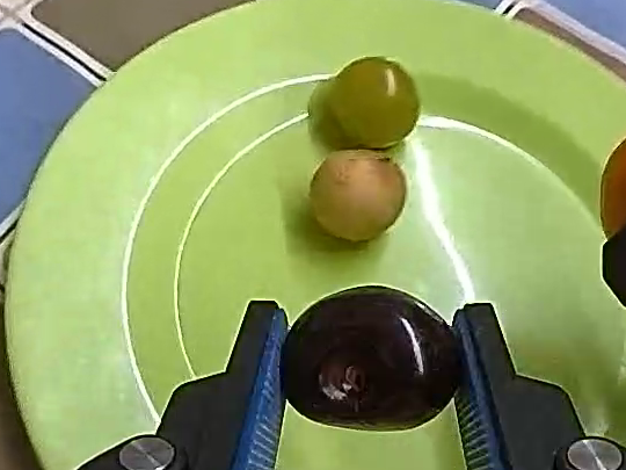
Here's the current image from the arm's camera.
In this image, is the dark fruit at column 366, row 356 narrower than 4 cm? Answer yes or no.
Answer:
yes
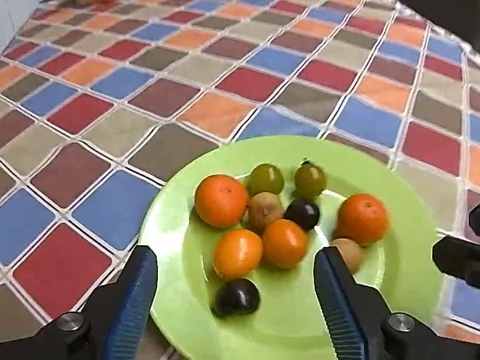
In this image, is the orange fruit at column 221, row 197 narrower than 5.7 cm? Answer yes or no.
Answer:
yes
